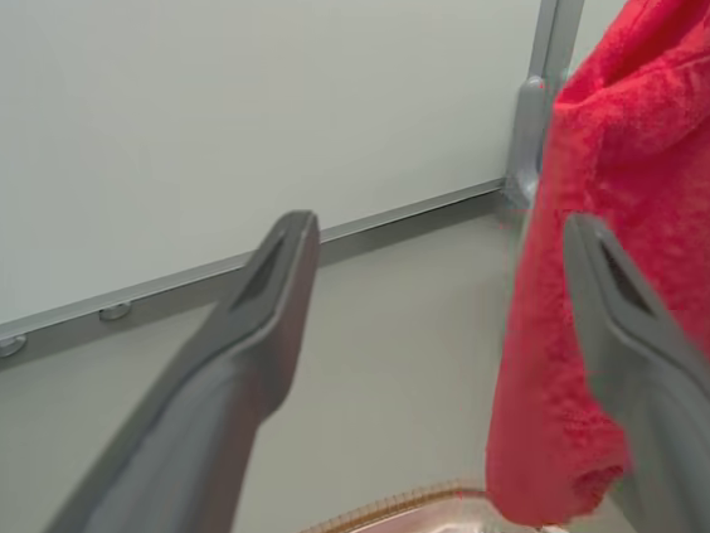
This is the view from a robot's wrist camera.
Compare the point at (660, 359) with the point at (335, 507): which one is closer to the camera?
the point at (660, 359)

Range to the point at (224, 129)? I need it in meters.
0.64 metres

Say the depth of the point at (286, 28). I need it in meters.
0.60 metres

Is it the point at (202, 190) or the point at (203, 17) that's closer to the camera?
the point at (203, 17)

